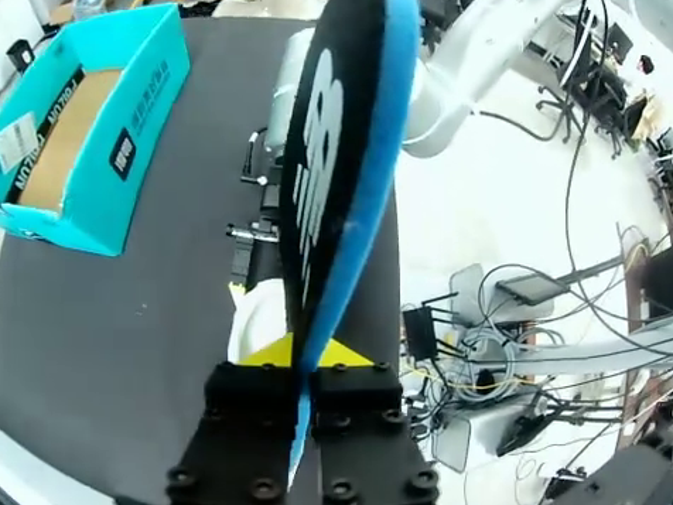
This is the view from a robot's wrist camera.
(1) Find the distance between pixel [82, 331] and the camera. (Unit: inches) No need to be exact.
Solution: 12
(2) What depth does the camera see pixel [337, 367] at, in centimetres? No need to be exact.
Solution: 9
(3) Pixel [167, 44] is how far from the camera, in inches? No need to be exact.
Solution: 13
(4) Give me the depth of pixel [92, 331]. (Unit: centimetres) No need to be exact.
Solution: 30
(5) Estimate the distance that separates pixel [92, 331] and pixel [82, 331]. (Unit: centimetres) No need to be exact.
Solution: 2
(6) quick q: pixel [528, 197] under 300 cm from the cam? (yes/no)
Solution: Yes
